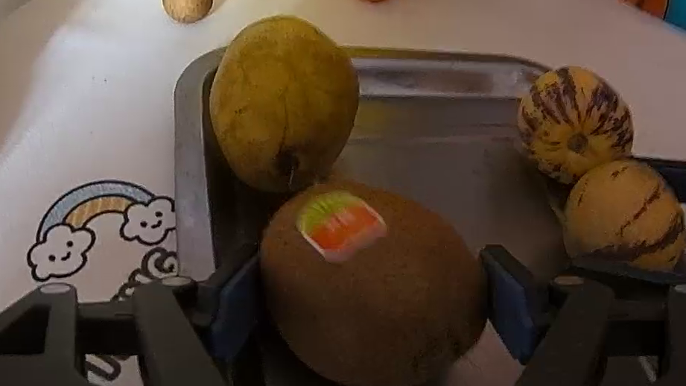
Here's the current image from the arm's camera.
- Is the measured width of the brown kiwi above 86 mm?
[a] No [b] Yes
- a
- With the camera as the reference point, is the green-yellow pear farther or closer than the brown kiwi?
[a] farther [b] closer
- a
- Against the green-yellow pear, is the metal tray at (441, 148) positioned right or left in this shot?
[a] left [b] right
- b
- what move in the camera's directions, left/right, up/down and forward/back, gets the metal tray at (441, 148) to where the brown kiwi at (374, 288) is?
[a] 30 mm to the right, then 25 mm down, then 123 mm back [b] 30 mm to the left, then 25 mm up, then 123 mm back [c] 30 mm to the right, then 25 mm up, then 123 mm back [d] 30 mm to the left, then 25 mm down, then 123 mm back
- d
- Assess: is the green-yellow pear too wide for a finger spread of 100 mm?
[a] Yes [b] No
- b
